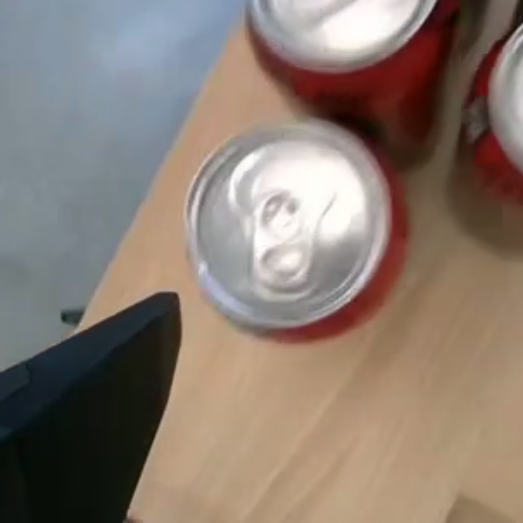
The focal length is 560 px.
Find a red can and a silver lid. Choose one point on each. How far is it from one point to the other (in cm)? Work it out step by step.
Red can: at (352, 6), depth: about 14.3 cm
Silver lid: at (287, 201), depth: about 14.2 cm
Difference in the image plane: about 5.3 cm
Depth difference = 14.3 - 14.2 = 0.1 cm
Distance = sqrt(difference in the image plane^2 + depth difference^2) = sqrt(5.3^2 + 0.1^2) = 5.3 cm
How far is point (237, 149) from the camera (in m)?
0.15
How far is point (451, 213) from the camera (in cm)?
25.4
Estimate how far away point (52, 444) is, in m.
0.07
